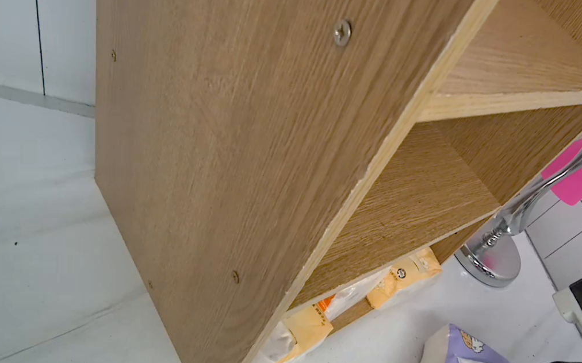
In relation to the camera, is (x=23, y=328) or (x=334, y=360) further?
(x=334, y=360)

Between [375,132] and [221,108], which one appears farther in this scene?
[221,108]

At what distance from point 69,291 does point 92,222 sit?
72 mm

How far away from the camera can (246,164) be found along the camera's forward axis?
0.210 meters

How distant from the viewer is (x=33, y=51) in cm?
48.2

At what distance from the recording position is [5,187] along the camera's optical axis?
15.96 inches

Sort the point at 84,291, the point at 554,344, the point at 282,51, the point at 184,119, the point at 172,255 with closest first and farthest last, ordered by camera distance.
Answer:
the point at 282,51, the point at 184,119, the point at 172,255, the point at 84,291, the point at 554,344

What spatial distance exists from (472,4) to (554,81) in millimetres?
153

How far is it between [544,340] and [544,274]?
5.91 inches

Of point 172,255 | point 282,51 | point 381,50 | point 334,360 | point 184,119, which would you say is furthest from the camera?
point 334,360

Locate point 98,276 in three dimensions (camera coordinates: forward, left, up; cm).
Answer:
(37.6, 17.2, -8.4)

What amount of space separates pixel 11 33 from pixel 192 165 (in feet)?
1.088

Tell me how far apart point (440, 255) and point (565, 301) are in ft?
0.516

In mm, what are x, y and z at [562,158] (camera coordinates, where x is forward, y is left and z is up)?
(500, -381, 31)

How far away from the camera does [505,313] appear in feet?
1.801

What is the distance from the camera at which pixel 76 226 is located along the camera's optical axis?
40.2 centimetres

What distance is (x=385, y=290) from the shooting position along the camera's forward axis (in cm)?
41.4

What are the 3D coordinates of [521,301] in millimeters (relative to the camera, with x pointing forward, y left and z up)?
(583, -389, -187)

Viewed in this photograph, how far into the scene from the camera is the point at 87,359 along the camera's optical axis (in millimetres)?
328

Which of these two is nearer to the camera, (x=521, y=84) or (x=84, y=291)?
(x=521, y=84)

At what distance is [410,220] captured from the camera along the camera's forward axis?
1.087 ft

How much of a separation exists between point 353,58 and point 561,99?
0.161 m

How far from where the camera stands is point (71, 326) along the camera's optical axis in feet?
1.120
